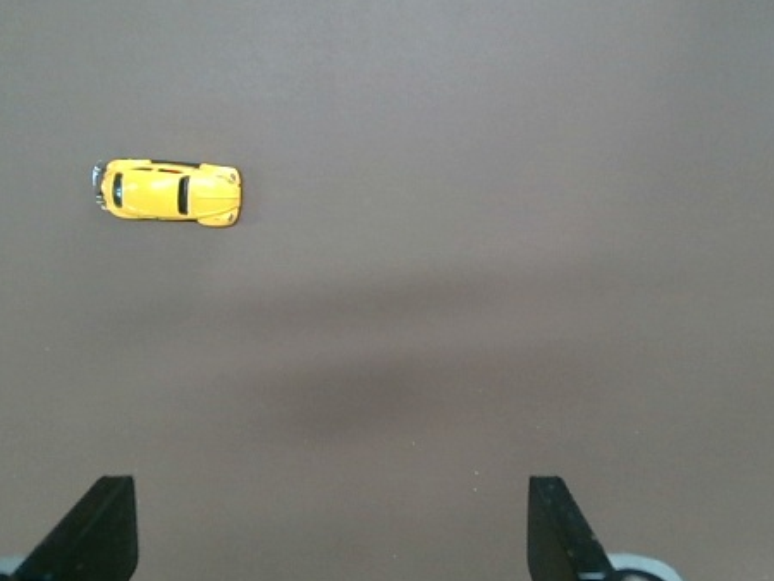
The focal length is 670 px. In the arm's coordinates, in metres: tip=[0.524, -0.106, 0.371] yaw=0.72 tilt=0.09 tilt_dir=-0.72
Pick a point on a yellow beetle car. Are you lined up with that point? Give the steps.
Yellow beetle car: pixel (136, 188)
Going straight down, the gripper lands at: (358, 232)
Offset right in the picture ≈ -0.166 m
Offset up in the picture ≈ 0.042 m
Picture right, in the arm's axes = (cos(yaw), sin(yaw)) = (cos(0.72), sin(0.72)) = (0.752, 0.659)
Picture up, in the arm's axes = (-sin(yaw), cos(yaw)) = (-0.659, 0.752)
Move = offset right × picture right + offset up × picture up = -0.166 × (0.752, 0.659) + 0.042 × (-0.659, 0.752) = (-0.153, -0.078) m
Target = tip + move = (0.524, -0.106) + (-0.153, -0.078) = (0.371, -0.184) m
Distance to move = √((-0.153)² + (-0.078)²) = 0.172 m
Lined up (within 0.02 m)? 0.172 ≥ 0.02, so no
